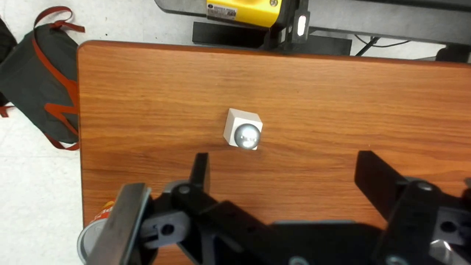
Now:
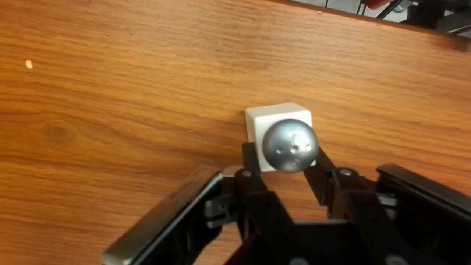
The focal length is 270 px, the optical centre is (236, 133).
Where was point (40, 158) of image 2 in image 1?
[246, 169]
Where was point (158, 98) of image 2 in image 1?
[313, 126]
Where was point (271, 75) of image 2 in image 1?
[379, 103]
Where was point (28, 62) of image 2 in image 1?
hidden
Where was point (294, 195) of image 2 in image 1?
on the gripper
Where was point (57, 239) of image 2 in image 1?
hidden
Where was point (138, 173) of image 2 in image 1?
[302, 171]
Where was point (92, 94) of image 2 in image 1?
[275, 128]
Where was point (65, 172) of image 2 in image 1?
[261, 176]
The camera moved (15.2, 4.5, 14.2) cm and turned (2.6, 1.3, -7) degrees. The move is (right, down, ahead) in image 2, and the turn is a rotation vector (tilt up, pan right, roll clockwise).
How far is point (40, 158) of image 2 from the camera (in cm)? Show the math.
Match in image 1: (246, 169)
Lens distortion: small
Corrected for the turn = (246, 169) rotated by (-2.6, -1.3, 7) degrees = (235, 182)
Disparity in x = 235 − 40 = 195 px
Pixels from centre = 235 − 236 = -1 px
Depth = (focal length × move right − pixels from centre × move ahead) ÷ disparity = (270 × 15.2 − (-1) × 14.2) ÷ 195 = (4104 − (-14.2)) ÷ 195 = 4118.2 ÷ 195 = 21.1 cm
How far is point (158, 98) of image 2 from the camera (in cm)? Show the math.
Match in image 1: (313, 126)
Lens distortion: small
Corrected for the turn = (313, 126) rotated by (-2.6, -1.3, 7) degrees = (306, 147)
Disparity in x = 306 − 158 = 148 px
Pixels from centre = 306 − 236 = 70 px
Depth = (focal length × move right − pixels from centre × move ahead) ÷ disparity = (270 × 15.2 − 70 × 14.2) ÷ 148 = (4104 − 994) ÷ 148 = 3110 ÷ 148 = 21.0 cm
